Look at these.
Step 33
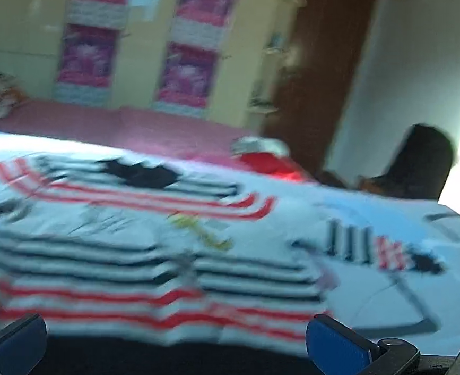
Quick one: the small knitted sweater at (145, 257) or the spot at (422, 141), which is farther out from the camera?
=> spot at (422, 141)
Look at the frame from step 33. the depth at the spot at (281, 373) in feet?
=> 1.2
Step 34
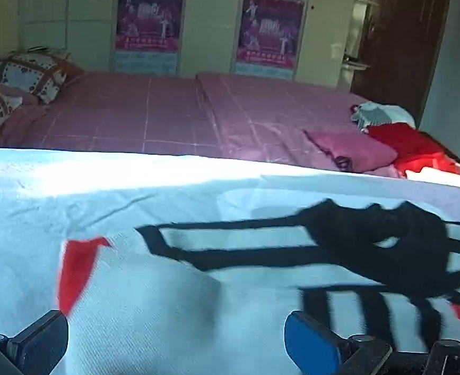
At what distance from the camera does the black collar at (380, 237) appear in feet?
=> 1.0
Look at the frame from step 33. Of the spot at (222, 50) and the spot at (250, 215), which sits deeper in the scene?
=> spot at (222, 50)
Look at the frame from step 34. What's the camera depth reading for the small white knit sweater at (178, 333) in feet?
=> 0.6
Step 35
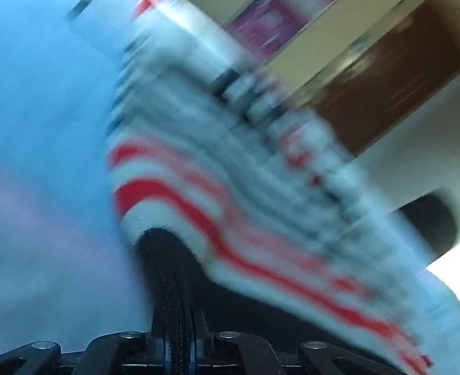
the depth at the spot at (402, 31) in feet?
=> 10.3
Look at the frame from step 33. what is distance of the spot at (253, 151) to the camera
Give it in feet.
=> 6.5
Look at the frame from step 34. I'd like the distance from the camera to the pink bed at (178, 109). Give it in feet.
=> 4.8
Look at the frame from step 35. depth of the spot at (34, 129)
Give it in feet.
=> 0.6
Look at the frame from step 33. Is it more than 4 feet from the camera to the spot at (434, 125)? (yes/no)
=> yes
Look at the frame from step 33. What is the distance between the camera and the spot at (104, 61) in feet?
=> 8.8
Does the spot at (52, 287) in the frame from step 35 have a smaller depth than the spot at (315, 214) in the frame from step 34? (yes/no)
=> yes
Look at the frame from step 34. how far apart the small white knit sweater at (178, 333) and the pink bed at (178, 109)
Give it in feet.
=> 4.4
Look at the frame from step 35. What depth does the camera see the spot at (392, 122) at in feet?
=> 12.2
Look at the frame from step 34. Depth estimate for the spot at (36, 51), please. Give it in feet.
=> 6.7
